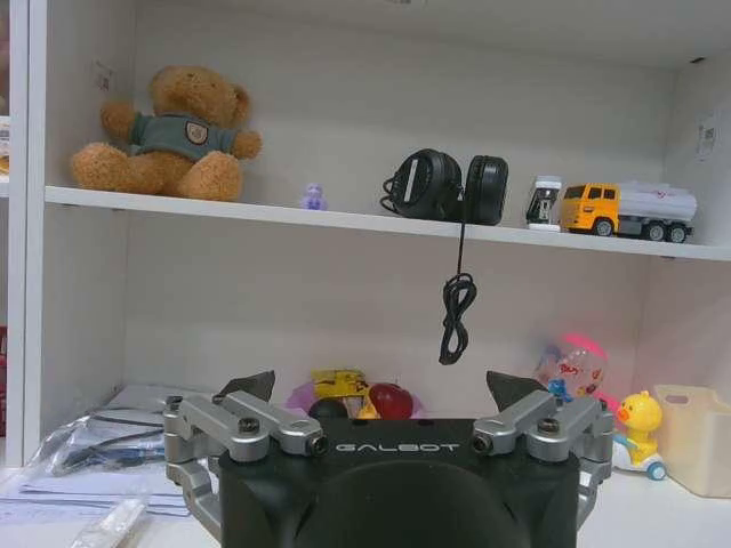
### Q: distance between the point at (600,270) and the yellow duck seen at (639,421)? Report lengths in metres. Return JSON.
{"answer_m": 0.30}

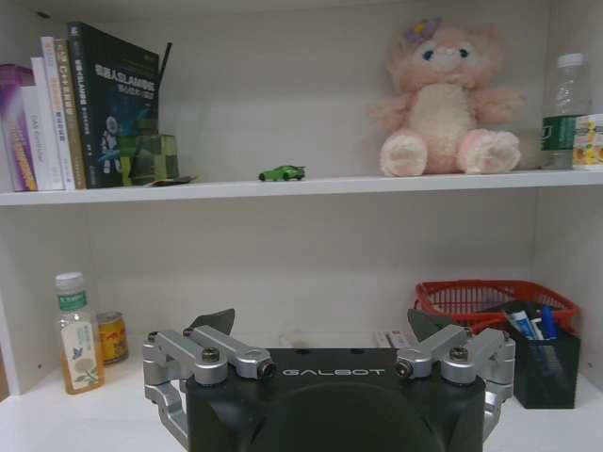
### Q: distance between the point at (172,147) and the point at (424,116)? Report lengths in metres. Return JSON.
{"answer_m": 0.44}

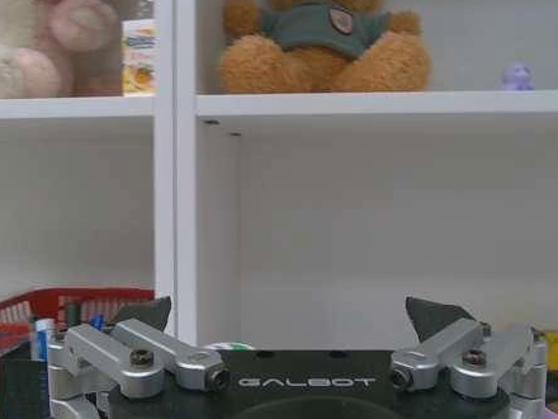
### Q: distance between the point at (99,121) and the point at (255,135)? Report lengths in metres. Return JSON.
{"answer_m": 0.21}

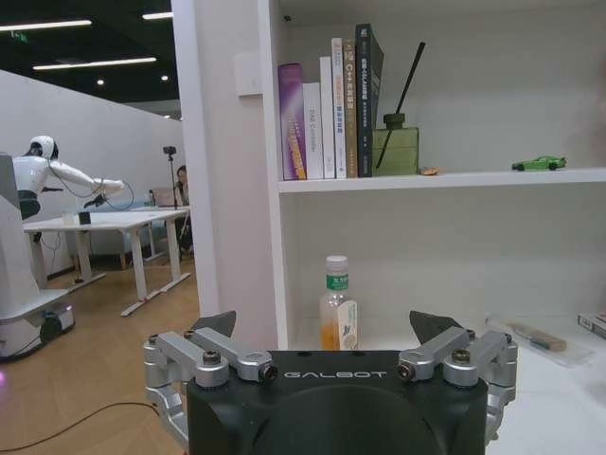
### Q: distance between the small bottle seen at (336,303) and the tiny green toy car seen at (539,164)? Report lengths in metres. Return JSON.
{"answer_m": 0.43}

